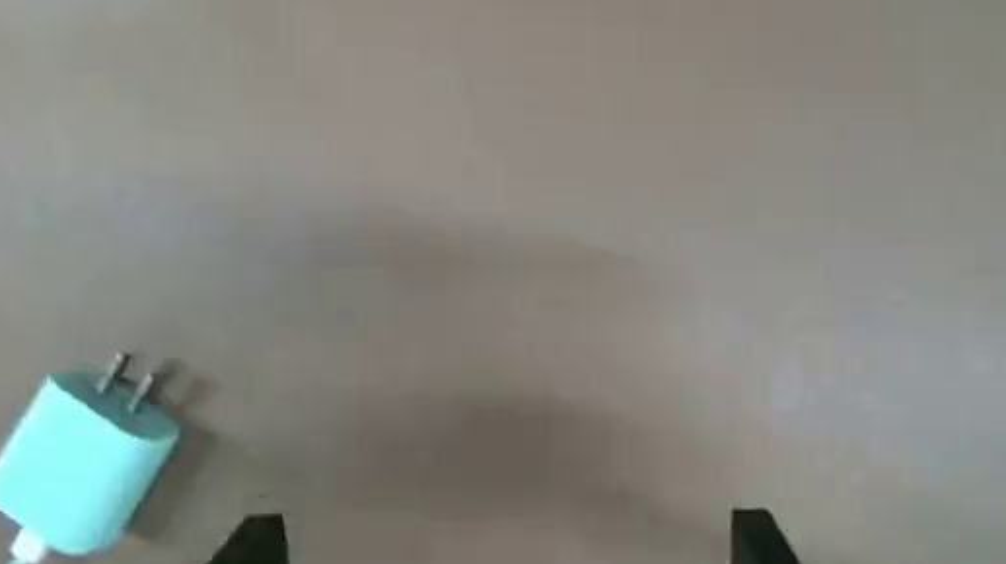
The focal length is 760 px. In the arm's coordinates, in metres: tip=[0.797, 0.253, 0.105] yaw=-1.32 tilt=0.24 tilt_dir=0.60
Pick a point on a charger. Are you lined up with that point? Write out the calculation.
Charger: pixel (78, 459)
Spot straight below the gripper: (556, 446)
Error right in the image ≈ -0.151 m
Error up in the image ≈ -0.002 m
Image right, in the arm's axes = (cos(yaw), sin(yaw)) = (cos(-1.32), sin(-1.32)) = (0.248, -0.969)
Image up, in the arm's axes = (-sin(yaw), cos(yaw)) = (0.969, 0.248)
Move = error right · image right + error up · image up = -0.151 · (0.248, -0.969) + (-0.002) · (0.969, 0.248) = (-0.039, 0.146) m
New position = tip + move = (0.797, 0.253) + (-0.039, 0.146) = (0.758, 0.399) m
Length of the move = √((-0.039)² + 0.146²) = 0.151 m
Lined up (within 0.02 m)? 0.151 ≥ 0.02, so no
